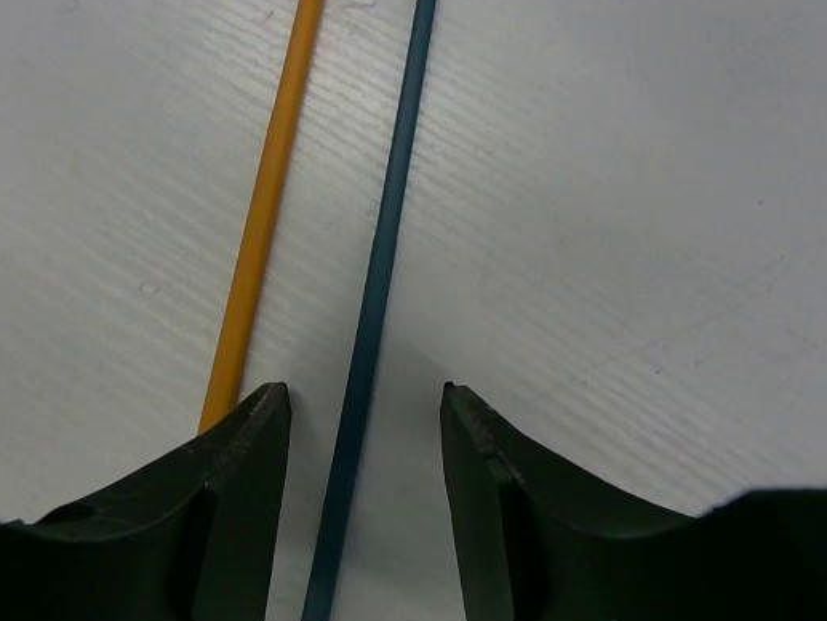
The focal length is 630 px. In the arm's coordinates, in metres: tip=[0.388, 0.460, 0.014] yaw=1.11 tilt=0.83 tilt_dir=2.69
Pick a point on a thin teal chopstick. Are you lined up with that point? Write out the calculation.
Thin teal chopstick: at (355, 412)
Going straight down, the gripper lands at: (362, 397)
Error right in the image ≈ -0.001 m
Error up in the image ≈ -0.004 m
Image right, in the arm's axes = (cos(yaw), sin(yaw)) = (cos(1.11), sin(1.11)) = (0.445, 0.896)
Image up, in the arm's axes = (-sin(yaw), cos(yaw)) = (-0.896, 0.445)
Move = error right × image right + error up × image up = -0.001 × (0.445, 0.896) + (-0.004) × (-0.896, 0.445) = (0.003, -0.003) m
Target = tip + move = (0.388, 0.460) + (0.003, -0.003) = (0.391, 0.457) m
Length of the move = √(0.003² + (-0.003)²) = 0.004 m
Lined up (within 0.02 m)? 0.004 < 0.02, so yes
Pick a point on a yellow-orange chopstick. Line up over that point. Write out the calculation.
Yellow-orange chopstick: at (256, 244)
Going straight down, the gripper lands at: (362, 397)
Error right in the image ≈ -0.024 m
Error up in the image ≈ 0.036 m
Image right, in the arm's axes = (cos(yaw), sin(yaw)) = (cos(1.11), sin(1.11)) = (0.445, 0.896)
Image up, in the arm's axes = (-sin(yaw), cos(yaw)) = (-0.896, 0.445)
Move = error right × image right + error up × image up = -0.024 × (0.445, 0.896) + 0.036 × (-0.896, 0.445) = (-0.043, -0.005) m
Target = tip + move = (0.388, 0.460) + (-0.043, -0.005) = (0.345, 0.455) m
Length of the move = √((-0.043)² + (-0.005)²) = 0.043 m
Lined up before moving (within 0.02 m)? 0.043 ≥ 0.02, so no
